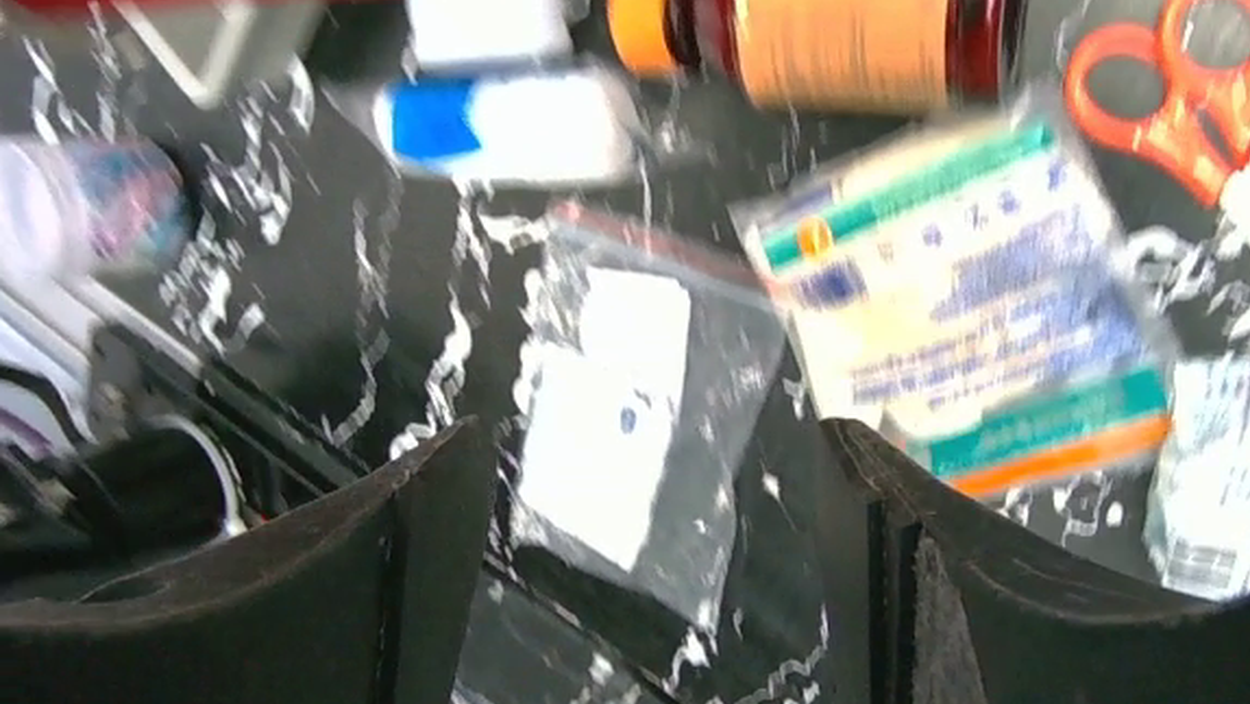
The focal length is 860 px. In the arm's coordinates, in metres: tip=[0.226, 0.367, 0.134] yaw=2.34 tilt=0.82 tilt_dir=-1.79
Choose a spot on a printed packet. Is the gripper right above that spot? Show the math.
Printed packet: pixel (970, 295)
Spot straight below the gripper: (845, 328)
Error right in the picture: about 0.033 m
Error up in the picture: about 0.013 m
Picture right, in the arm's axes = (cos(yaw), sin(yaw)) = (cos(2.34), sin(2.34)) = (-0.696, 0.718)
Picture up, in the arm's axes = (-sin(yaw), cos(yaw)) = (-0.718, -0.696)
Move = error right * picture right + error up * picture up = 0.033 * (-0.696, 0.718) + 0.013 * (-0.718, -0.696) = (-0.032, 0.015) m
New position = tip + move = (0.226, 0.367) + (-0.032, 0.015) = (0.194, 0.382) m
Distance to move = sqrt((-0.032)^2 + 0.015^2) = 0.035 m
Lined up (within 0.02 m)? 0.035 >= 0.02, so no
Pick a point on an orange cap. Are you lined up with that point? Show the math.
Orange cap: pixel (643, 14)
Spot straight below the gripper: (845, 328)
Error right in the picture: about -0.047 m
Error up in the picture: about 0.081 m
Picture right, in the arm's axes = (cos(yaw), sin(yaw)) = (cos(2.34), sin(2.34)) = (-0.696, 0.718)
Picture up, in the arm's axes = (-sin(yaw), cos(yaw)) = (-0.718, -0.696)
Move = error right * picture right + error up * picture up = -0.047 * (-0.696, 0.718) + 0.081 * (-0.718, -0.696) = (-0.025, -0.090) m
New position = tip + move = (0.226, 0.367) + (-0.025, -0.090) = (0.201, 0.277) m
Distance to move = sqrt((-0.025)^2 + (-0.090)^2) = 0.093 m
Lined up (within 0.02 m)? 0.093 >= 0.02, so no
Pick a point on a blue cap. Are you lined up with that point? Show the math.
Blue cap: pixel (436, 120)
Spot straight below the gripper: (845, 328)
Error right in the picture: about -0.123 m
Error up in the picture: about 0.055 m
Picture right, in the arm's axes = (cos(yaw), sin(yaw)) = (cos(2.34), sin(2.34)) = (-0.696, 0.718)
Picture up, in the arm's axes = (-sin(yaw), cos(yaw)) = (-0.718, -0.696)
Move = error right * picture right + error up * picture up = -0.123 * (-0.696, 0.718) + 0.055 * (-0.718, -0.696) = (0.046, -0.127) m
New position = tip + move = (0.226, 0.367) + (0.046, -0.127) = (0.272, 0.240) m
Distance to move = sqrt(0.046^2 + (-0.127)^2) = 0.135 m
Lined up (within 0.02 m)? 0.135 >= 0.02, so no
